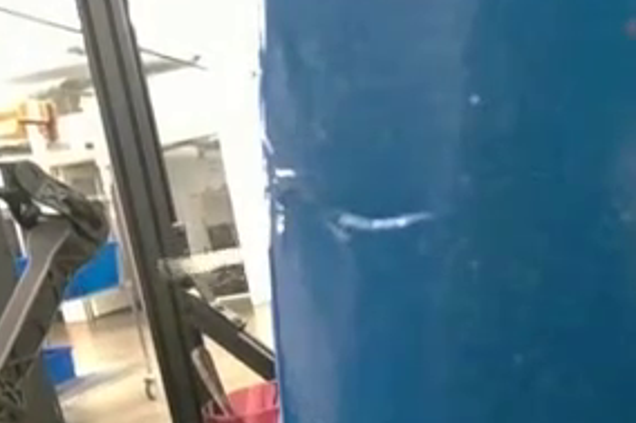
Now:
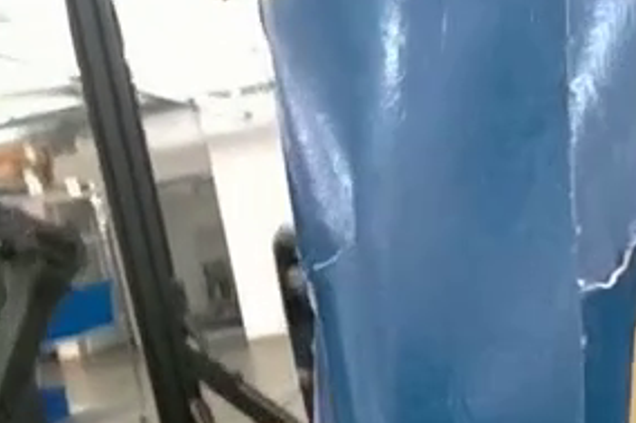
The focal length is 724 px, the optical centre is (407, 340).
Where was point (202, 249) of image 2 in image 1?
[208, 212]
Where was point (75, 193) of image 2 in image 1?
[79, 153]
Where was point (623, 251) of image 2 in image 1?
moved
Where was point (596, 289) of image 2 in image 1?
moved
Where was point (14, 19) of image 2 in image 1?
out of view
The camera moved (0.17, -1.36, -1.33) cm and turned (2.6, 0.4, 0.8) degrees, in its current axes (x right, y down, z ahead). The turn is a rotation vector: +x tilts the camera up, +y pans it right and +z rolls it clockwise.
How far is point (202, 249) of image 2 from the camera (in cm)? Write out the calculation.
Match in image 1: (208, 212)
Lens distortion: small
Corrected for the turn = (208, 212) rotated by (-2.6, -0.4, -0.8) degrees = (202, 248)
Shift in y = 248 - 249 = -1 px, too small to triangulate
Depth: about 453.7 cm
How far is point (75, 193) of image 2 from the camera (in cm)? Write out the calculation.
Match in image 1: (79, 153)
Lens distortion: small
Corrected for the turn = (79, 153) rotated by (-2.6, -0.4, -0.8) degrees = (74, 192)
Shift in x = 74 - 75 = -1 px, too small to triangulate
Depth: about 415.7 cm
